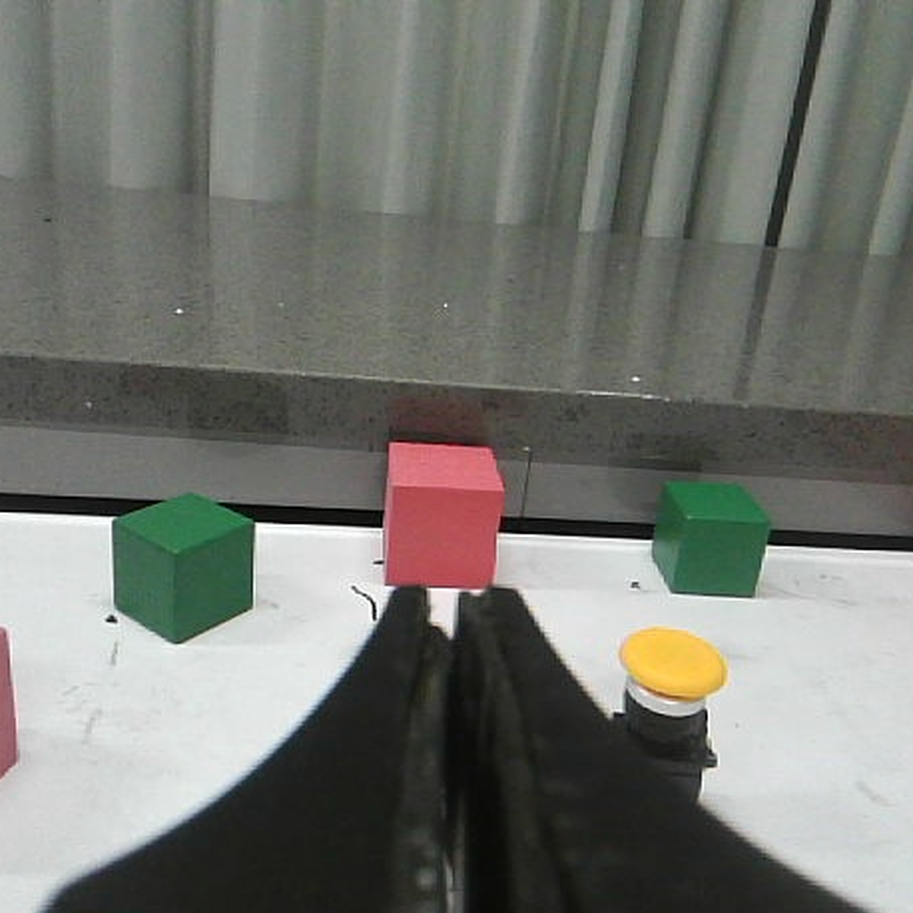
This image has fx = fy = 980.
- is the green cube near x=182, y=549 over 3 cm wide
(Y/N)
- Y.
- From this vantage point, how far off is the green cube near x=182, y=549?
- About 448 mm.
